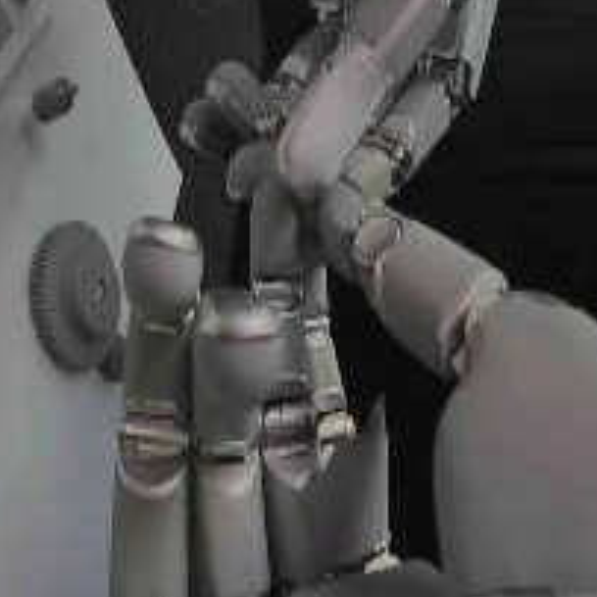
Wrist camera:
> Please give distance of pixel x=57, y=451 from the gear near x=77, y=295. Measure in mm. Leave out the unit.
62
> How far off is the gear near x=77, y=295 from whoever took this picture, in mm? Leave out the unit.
186
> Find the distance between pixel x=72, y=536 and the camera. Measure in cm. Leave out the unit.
17.5
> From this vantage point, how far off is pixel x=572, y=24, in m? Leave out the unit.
1.044
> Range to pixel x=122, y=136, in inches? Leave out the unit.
10.0
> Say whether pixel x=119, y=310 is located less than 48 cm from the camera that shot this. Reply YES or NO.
YES
